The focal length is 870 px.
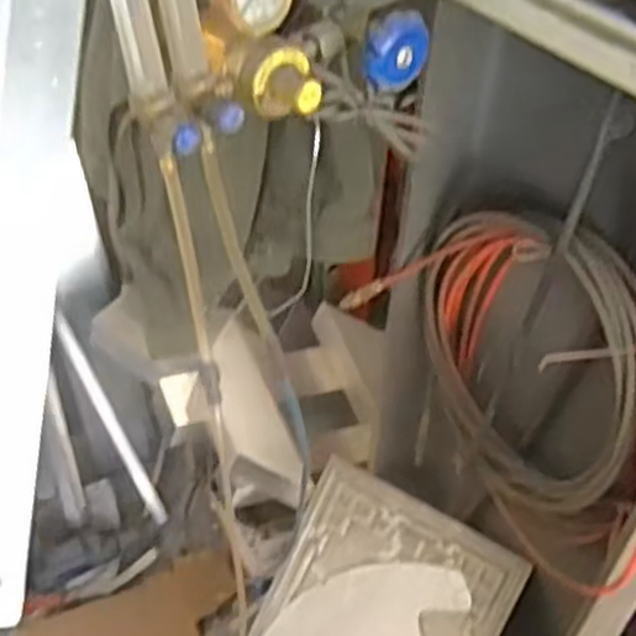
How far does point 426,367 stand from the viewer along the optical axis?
3.836 ft

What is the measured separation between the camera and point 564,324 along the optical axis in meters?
0.997

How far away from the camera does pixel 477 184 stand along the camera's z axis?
101.8cm

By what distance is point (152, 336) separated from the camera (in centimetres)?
92.9

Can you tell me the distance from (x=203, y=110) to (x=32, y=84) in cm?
93.5

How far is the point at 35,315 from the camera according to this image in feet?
4.955

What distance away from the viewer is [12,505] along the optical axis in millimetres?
1551

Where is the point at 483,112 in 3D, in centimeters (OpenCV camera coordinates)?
(18.2, -22.3, 95.3)

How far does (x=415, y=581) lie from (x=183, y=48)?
923mm

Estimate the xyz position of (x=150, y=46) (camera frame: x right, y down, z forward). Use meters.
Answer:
(-0.113, -0.183, 0.589)

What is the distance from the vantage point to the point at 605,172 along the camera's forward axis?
86.5 centimetres

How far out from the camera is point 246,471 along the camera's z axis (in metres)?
1.396

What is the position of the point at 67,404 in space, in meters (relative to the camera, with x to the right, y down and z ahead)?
(-0.483, 0.169, 1.674)

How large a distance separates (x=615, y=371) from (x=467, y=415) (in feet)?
1.022

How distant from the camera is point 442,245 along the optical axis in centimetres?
101.0
